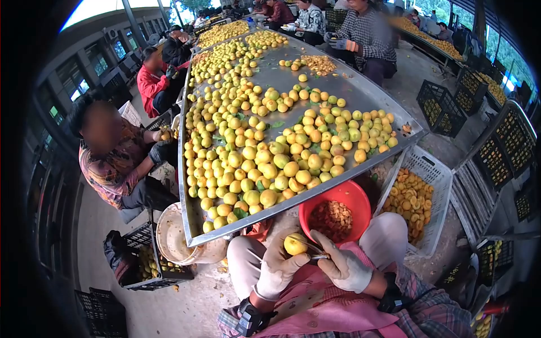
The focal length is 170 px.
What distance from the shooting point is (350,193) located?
29.81 inches

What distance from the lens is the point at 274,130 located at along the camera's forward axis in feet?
2.35

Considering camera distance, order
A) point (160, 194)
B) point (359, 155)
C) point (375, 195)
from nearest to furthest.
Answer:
point (359, 155)
point (160, 194)
point (375, 195)

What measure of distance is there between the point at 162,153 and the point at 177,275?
0.71m

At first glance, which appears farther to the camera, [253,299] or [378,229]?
[378,229]

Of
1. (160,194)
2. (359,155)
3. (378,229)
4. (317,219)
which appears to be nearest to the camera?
(378,229)

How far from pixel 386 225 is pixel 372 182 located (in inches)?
22.81

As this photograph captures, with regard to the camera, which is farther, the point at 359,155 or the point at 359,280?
the point at 359,155

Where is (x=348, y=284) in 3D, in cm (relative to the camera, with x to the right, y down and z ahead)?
(11.3, 20.3, 24.3)

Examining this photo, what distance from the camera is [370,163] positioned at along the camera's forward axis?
52.7 centimetres

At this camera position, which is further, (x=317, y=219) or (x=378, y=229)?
(x=317, y=219)

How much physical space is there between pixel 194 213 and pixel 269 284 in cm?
42.3

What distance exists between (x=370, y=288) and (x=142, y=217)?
1477 mm

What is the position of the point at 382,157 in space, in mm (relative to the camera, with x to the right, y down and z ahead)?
(340, -44, 534)

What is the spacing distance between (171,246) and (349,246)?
81.6 cm

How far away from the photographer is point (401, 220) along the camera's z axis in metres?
0.42

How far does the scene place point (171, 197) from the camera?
0.72m

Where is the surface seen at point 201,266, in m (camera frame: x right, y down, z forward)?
(-0.487, 0.562, 0.810)

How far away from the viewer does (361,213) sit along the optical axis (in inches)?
27.48

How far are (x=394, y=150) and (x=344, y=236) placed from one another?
47.5cm

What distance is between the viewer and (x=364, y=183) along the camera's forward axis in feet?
3.17

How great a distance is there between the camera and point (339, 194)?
868 millimetres

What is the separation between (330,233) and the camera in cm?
80.2
